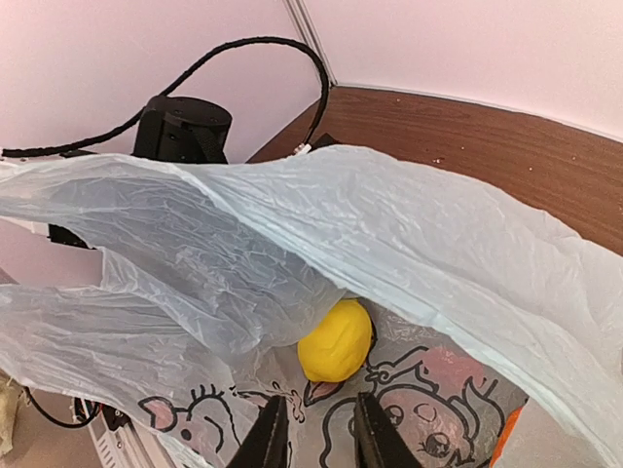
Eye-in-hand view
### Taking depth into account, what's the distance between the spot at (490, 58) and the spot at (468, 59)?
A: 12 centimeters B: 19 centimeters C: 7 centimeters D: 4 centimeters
D

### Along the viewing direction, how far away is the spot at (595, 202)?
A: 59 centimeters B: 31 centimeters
B

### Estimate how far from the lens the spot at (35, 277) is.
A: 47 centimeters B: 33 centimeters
A

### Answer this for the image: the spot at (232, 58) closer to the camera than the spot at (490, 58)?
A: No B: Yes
A

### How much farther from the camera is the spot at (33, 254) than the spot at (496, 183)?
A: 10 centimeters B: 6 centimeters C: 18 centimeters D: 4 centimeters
B

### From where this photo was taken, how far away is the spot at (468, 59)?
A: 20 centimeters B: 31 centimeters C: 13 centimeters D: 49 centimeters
D

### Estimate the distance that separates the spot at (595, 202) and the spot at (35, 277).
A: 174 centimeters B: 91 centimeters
B

